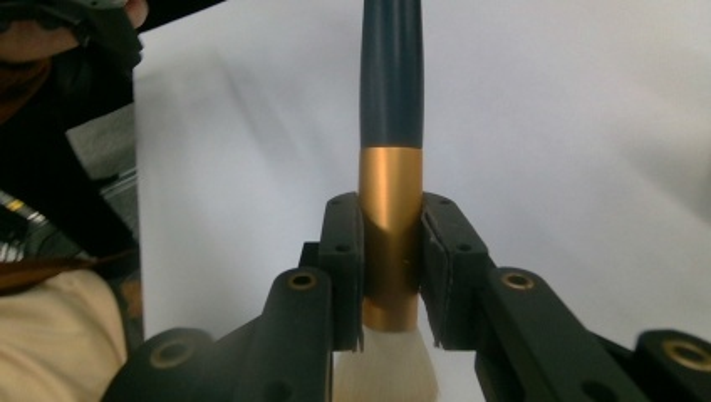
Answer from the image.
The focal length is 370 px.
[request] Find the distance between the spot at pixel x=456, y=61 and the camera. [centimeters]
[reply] 28.5 cm.
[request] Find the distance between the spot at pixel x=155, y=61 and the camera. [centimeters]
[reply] 38.0 cm.
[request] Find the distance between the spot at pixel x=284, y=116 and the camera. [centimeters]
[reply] 28.8 cm.
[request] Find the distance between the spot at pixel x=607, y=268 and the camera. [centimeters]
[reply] 17.6 cm.
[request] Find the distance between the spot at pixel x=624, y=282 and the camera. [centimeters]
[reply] 17.1 cm.
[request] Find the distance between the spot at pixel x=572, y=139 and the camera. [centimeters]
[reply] 22.2 cm.
